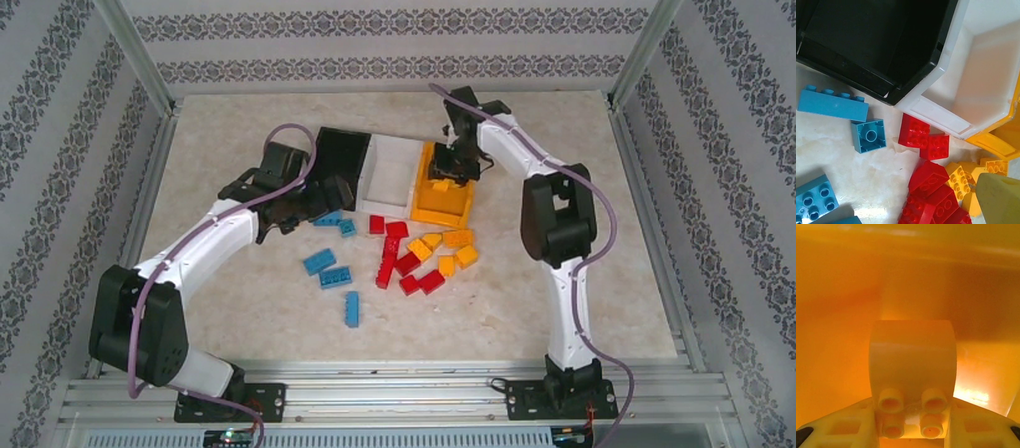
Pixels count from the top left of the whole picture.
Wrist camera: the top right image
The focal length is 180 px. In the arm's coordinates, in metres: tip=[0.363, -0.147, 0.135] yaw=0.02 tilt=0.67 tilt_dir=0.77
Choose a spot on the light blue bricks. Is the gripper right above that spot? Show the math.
Light blue bricks: pixel (833, 103)
Where the gripper would land: (829, 143)
Gap right in the picture ≈ -0.004 m
Gap up in the picture ≈ 0.041 m
Picture right, in the arm's axes = (cos(yaw), sin(yaw)) = (cos(0.02), sin(0.02)) = (1.000, 0.020)
Picture up, in the arm's axes = (-sin(yaw), cos(yaw)) = (-0.020, 1.000)
Move = gap right × picture right + gap up × picture up = -0.004 × (1.000, 0.020) + 0.041 × (-0.020, 1.000) = (-0.005, 0.041) m
Target = tip + move = (0.363, -0.147) + (-0.005, 0.041) = (0.358, -0.106) m
Distance to move = √((-0.005)² + 0.041²) = 0.041 m
Lined up (within 0.02 m)? 0.041 ≥ 0.02, so no
